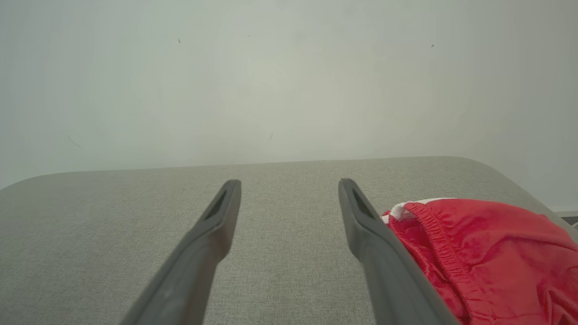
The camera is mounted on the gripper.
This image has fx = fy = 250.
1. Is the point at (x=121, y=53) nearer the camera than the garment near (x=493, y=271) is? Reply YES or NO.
NO
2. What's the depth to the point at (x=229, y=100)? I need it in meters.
Its depth is about 0.57 m.
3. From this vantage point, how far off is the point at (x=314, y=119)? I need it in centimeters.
I'd say 58 cm.
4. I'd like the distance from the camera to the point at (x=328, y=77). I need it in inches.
Its depth is about 21 in.
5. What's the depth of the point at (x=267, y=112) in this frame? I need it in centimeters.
57 cm or so.
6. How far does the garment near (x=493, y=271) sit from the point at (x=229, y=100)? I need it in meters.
Close to 0.54 m.
